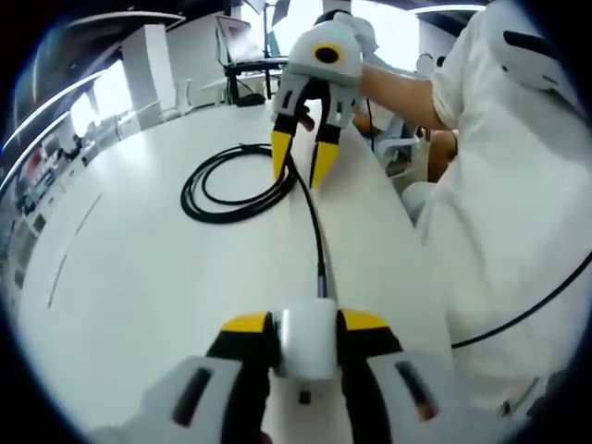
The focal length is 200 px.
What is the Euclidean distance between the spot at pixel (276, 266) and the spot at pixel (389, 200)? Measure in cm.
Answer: 14.7
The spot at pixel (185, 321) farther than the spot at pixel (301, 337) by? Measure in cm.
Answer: 3.3
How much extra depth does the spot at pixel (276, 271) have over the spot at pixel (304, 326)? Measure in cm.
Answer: 6.2
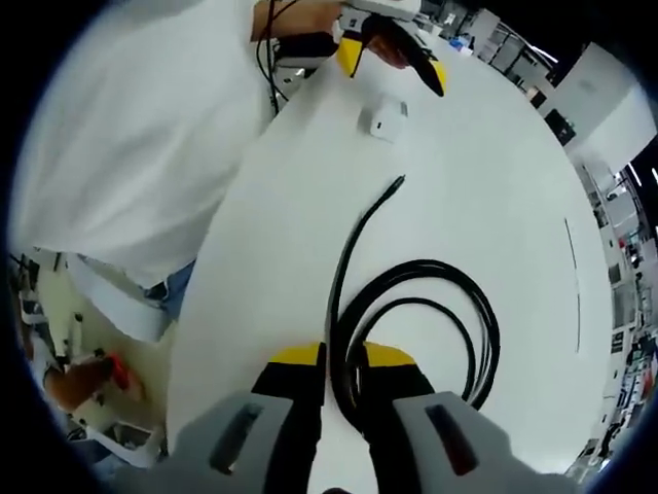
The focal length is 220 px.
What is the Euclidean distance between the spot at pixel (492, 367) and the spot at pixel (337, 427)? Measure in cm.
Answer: 14.9
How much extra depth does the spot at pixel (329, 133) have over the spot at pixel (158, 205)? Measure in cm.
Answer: 6.6
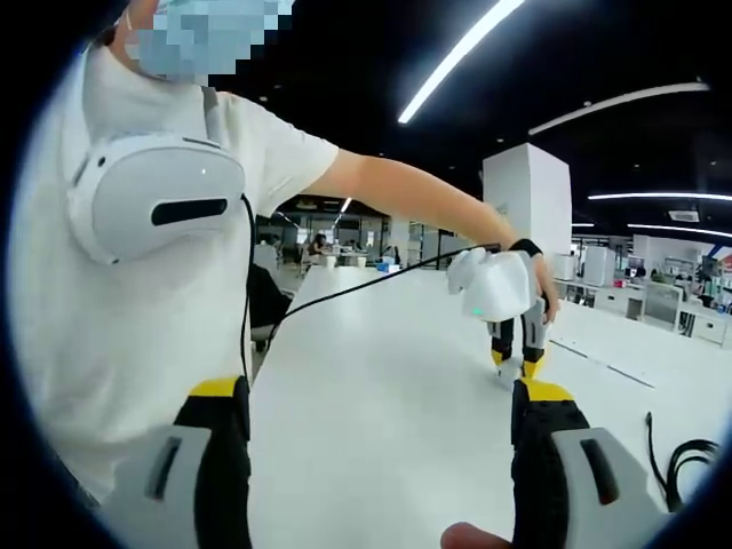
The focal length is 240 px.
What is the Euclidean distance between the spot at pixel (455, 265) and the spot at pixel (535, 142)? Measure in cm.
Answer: 378.1
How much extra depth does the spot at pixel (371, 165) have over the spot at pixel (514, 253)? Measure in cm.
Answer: 14.6
